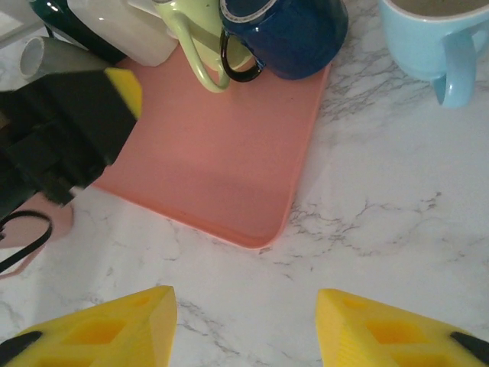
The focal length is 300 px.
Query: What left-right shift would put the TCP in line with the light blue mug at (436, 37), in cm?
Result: right 11
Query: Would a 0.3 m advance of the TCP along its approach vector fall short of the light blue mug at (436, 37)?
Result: No.
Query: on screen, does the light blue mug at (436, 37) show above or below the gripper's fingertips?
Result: Above.
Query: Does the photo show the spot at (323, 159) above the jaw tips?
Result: Yes.
